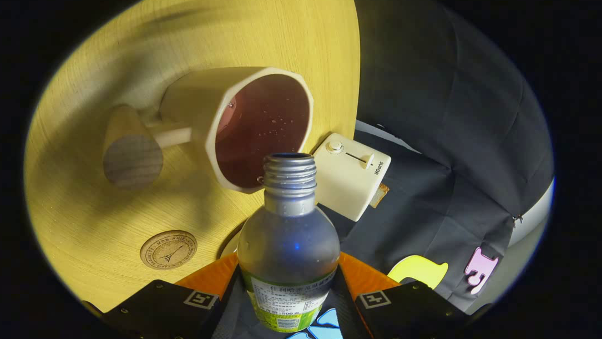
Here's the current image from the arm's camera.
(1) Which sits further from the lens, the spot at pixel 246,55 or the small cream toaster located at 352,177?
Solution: small cream toaster located at 352,177
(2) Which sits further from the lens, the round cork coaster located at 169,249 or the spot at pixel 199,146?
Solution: round cork coaster located at 169,249
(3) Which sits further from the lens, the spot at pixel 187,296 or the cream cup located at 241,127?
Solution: cream cup located at 241,127
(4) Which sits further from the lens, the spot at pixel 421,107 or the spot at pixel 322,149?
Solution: spot at pixel 421,107
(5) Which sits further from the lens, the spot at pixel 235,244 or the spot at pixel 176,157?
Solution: spot at pixel 235,244
